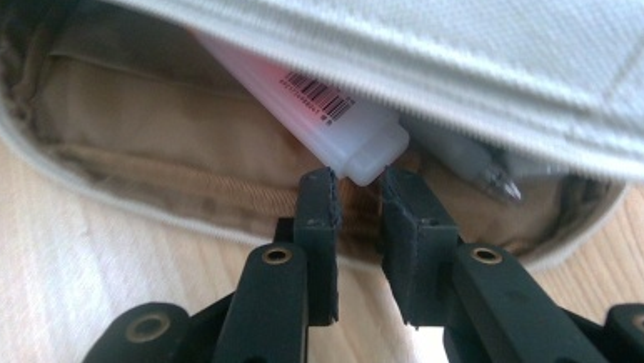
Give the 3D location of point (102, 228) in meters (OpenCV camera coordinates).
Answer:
(-0.075, 0.016, 0.125)

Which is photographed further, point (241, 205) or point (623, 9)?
point (241, 205)

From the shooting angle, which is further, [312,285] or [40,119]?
[40,119]

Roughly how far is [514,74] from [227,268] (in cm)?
9.9

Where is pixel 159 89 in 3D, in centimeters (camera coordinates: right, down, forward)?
(-6.1, -3.5, 13.6)

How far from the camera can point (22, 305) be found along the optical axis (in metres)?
0.117

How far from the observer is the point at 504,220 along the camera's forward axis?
0.405 ft

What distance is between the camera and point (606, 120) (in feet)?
0.226

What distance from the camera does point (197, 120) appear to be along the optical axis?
13.1cm

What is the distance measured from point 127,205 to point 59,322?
4.1 cm

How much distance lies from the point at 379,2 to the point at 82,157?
122mm

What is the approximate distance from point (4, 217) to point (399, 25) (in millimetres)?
145

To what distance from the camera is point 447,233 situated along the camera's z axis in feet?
0.236

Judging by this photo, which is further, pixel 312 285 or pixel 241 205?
pixel 241 205

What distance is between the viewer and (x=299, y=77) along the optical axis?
0.323ft

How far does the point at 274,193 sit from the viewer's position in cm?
12.3

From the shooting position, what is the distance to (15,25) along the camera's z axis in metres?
0.138

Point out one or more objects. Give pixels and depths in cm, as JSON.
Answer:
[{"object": "pink-and-white tube", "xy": [324, 102], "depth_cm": 9.7}]
